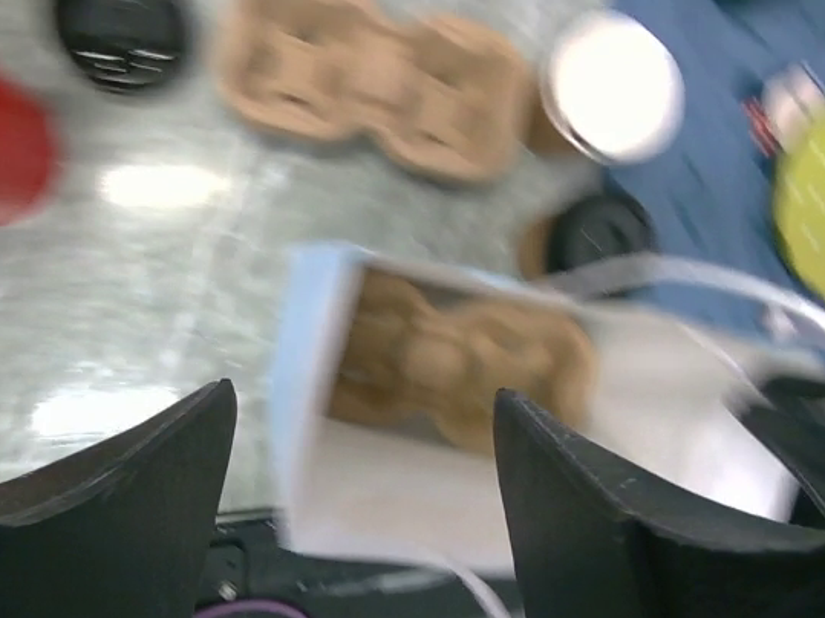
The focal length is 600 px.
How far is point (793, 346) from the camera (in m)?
0.581
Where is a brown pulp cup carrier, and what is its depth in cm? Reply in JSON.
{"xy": [313, 63], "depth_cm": 43.3}
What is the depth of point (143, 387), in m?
0.451
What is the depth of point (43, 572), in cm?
6.7
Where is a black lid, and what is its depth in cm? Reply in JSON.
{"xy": [121, 25], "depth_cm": 40.4}
